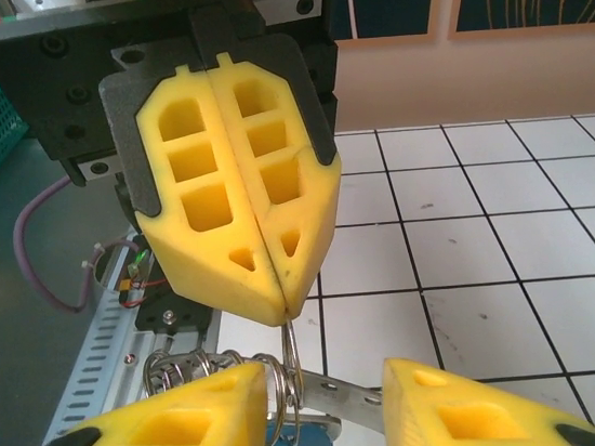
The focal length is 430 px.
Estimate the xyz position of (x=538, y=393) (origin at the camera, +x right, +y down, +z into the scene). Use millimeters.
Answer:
(195, 138, 335)

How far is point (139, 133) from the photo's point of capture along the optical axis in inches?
4.00

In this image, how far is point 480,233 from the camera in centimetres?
47.0

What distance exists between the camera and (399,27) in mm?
620

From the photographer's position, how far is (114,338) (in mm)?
412

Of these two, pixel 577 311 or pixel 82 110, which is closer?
pixel 82 110

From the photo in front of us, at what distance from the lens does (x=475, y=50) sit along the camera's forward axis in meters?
0.640

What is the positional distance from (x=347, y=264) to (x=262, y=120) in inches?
14.18

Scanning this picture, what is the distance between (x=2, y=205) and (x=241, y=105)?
1.989 feet

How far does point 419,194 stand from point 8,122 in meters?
0.618

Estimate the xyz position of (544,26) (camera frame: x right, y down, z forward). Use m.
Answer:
(0.369, -0.293, 0.618)

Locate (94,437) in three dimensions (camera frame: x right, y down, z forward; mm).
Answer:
(-30, 31, 63)

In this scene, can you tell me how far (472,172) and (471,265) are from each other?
16.6 centimetres

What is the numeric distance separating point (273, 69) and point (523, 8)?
25.71 inches

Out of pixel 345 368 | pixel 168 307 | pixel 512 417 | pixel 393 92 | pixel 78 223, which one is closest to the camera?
pixel 512 417

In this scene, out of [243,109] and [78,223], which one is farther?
[78,223]

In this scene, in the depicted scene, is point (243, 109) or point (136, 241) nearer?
point (243, 109)

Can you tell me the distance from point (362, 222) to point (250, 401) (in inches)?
17.19

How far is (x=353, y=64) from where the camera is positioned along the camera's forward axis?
25.74 inches

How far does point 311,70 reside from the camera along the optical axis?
0.155m

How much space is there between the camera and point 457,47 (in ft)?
2.091

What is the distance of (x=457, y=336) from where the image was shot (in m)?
0.380

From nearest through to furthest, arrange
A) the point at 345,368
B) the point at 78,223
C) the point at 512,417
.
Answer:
the point at 512,417
the point at 345,368
the point at 78,223
